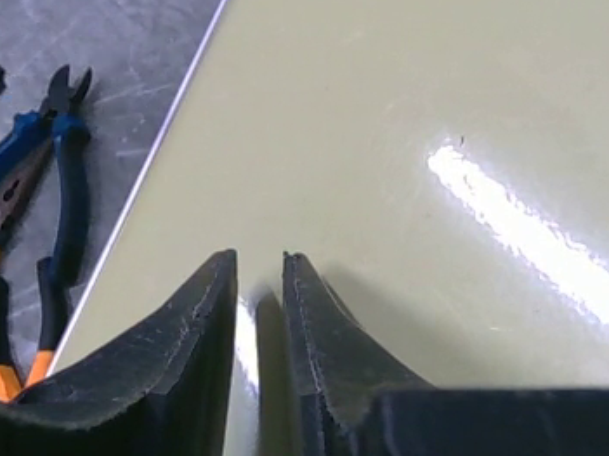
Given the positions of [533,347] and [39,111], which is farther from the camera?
[39,111]

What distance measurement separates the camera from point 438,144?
0.500ft

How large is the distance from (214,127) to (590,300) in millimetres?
100

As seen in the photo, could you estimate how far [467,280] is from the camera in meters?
0.14

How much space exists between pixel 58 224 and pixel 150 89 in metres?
0.10

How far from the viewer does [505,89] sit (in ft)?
0.49

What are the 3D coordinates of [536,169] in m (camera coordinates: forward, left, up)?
(0.142, -0.048, 0.012)

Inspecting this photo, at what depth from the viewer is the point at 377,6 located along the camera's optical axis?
170 millimetres

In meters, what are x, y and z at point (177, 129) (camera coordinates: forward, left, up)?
(0.183, 0.034, 0.027)

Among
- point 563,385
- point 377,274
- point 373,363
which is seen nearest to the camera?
point 373,363

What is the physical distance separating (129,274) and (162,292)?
0.01 m

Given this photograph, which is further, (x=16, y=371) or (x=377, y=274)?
(x=16, y=371)

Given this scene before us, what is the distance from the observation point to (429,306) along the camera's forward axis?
0.14m

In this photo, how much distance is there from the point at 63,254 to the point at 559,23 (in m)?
0.33

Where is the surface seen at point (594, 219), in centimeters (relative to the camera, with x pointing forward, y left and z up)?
(13.5, -5.7, 0.2)

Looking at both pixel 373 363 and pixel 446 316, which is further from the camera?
pixel 446 316

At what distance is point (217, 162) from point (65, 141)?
0.928ft

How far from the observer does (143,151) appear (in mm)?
423

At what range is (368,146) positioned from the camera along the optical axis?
159 mm

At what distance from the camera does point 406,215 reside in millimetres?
150

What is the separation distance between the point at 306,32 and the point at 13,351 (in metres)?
0.31

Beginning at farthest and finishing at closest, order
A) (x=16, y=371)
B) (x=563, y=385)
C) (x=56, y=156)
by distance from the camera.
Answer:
1. (x=56, y=156)
2. (x=16, y=371)
3. (x=563, y=385)

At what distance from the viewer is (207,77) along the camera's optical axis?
0.18 meters
